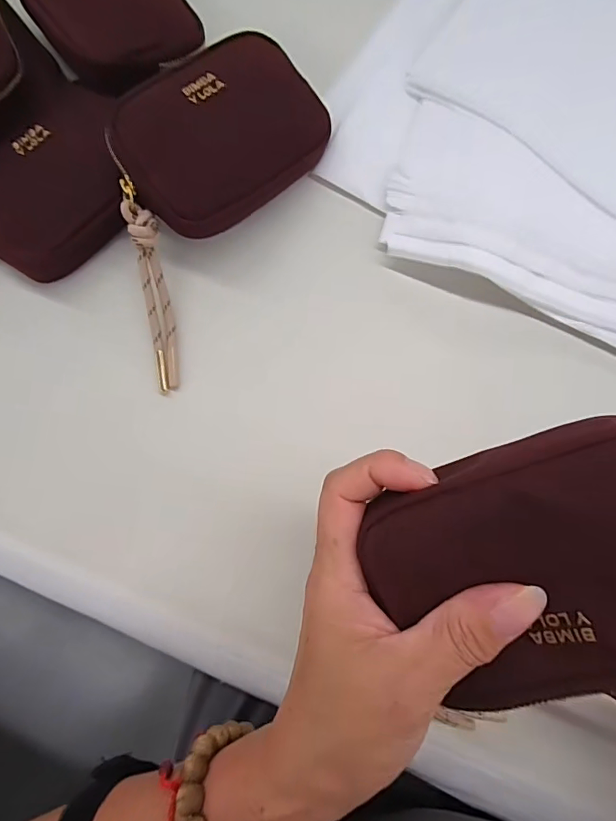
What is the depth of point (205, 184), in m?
0.242
